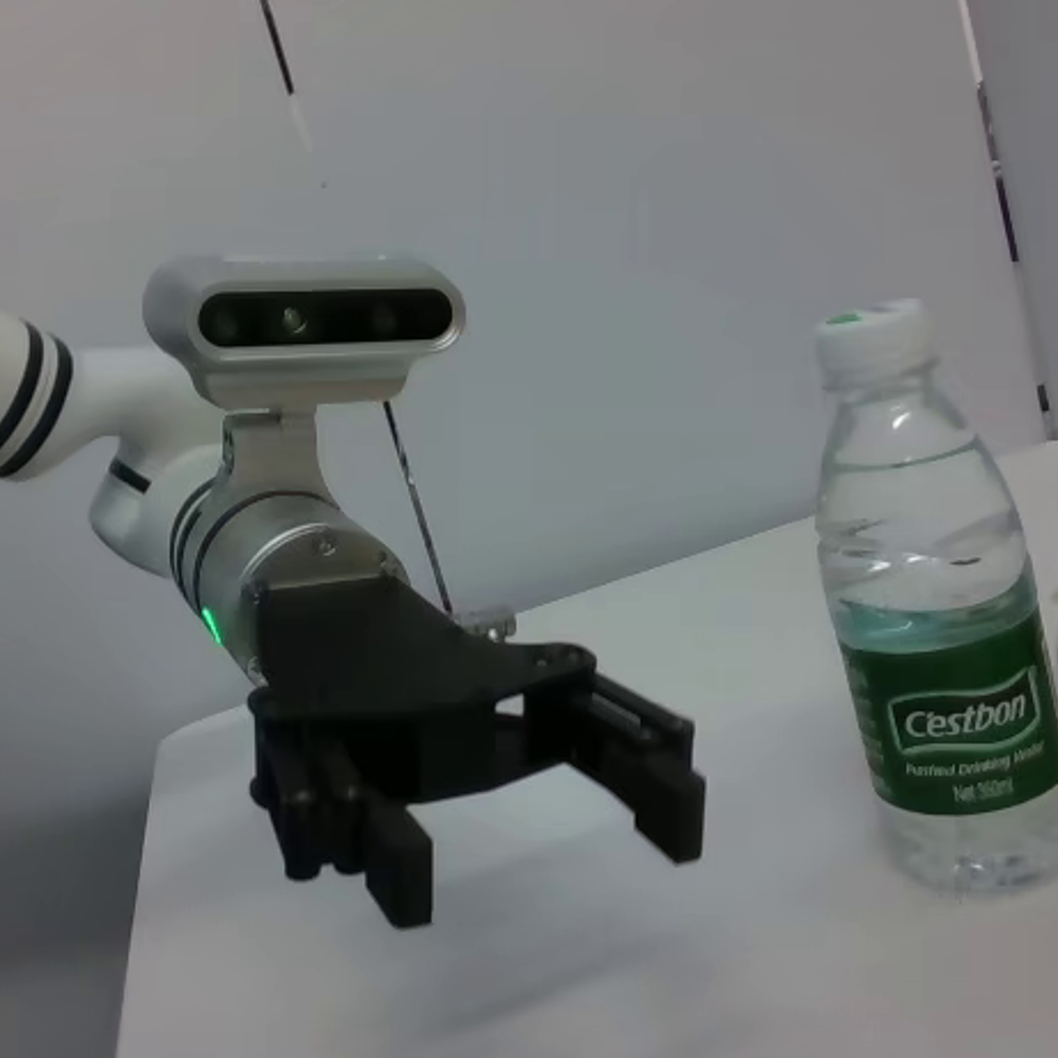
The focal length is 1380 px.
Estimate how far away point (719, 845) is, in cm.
51.6
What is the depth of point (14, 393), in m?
0.483
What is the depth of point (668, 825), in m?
0.338
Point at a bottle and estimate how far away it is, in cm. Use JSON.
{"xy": [926, 563], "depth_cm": 40.0}
